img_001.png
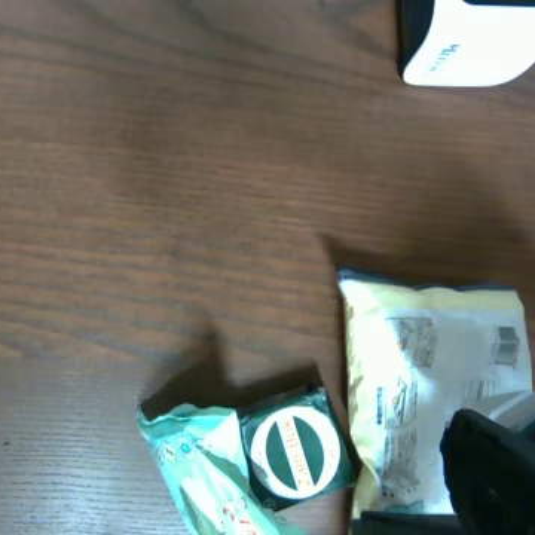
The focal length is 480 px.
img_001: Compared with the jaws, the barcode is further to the right in the image.
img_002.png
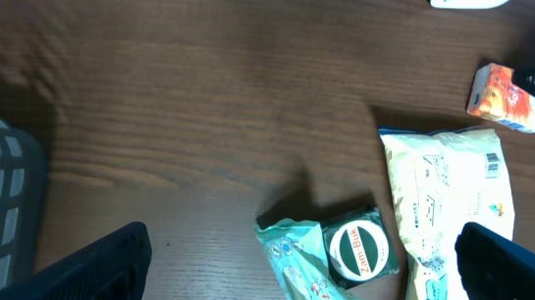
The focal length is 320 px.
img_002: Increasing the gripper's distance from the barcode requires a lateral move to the left.
